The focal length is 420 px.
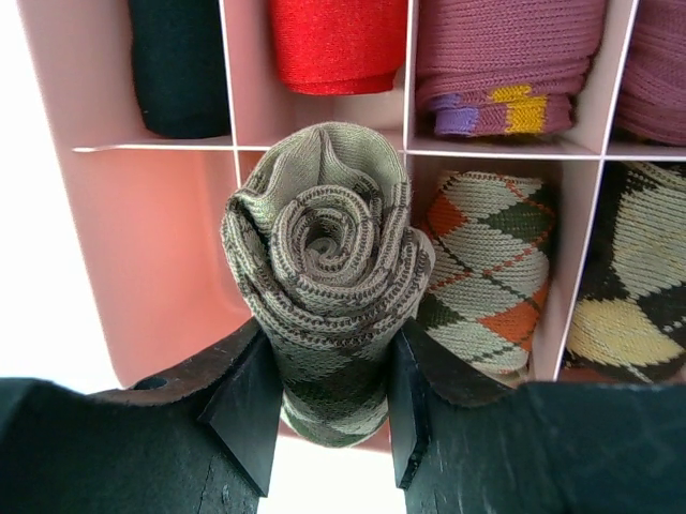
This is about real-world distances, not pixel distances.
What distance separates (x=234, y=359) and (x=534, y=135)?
0.404ft

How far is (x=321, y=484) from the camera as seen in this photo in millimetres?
298

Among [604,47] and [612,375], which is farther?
[612,375]

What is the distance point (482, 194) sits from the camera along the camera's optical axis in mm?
147

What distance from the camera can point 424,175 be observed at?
0.171m

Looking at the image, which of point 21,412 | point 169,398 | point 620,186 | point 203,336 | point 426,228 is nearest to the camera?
point 21,412

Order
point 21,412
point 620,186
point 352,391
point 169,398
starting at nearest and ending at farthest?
1. point 21,412
2. point 169,398
3. point 352,391
4. point 620,186

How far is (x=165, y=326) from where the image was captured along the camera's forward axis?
0.208 m

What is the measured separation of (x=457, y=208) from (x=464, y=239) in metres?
0.012

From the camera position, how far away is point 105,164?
16.3 centimetres

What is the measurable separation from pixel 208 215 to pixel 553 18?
0.602 ft

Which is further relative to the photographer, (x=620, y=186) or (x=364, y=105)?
(x=364, y=105)

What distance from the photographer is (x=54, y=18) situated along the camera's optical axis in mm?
139

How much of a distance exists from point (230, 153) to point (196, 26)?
7.0 cm

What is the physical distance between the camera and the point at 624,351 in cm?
15.7

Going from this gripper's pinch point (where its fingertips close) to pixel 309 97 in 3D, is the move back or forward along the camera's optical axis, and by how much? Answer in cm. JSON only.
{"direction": "forward", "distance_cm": 3.9}

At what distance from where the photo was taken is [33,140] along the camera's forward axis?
0.240 m

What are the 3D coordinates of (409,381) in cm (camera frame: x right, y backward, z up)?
(1.1, -7.8, -2.4)

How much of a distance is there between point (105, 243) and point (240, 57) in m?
0.091

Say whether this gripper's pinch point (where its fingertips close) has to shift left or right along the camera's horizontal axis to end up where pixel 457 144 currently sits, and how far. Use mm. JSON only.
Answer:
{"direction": "right", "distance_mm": 42}

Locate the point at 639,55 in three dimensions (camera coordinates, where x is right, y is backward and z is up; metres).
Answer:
(0.086, -0.125, 0.060)

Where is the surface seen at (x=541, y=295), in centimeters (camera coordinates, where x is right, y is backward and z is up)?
(7.2, -15.9, -1.5)

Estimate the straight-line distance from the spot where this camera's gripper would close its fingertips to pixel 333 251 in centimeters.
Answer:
4.5

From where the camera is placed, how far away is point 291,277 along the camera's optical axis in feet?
0.317

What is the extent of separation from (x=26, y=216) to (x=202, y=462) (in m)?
0.275

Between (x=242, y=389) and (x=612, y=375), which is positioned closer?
(x=242, y=389)

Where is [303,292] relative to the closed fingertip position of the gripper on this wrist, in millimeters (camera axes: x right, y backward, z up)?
(-6, 53, 10)
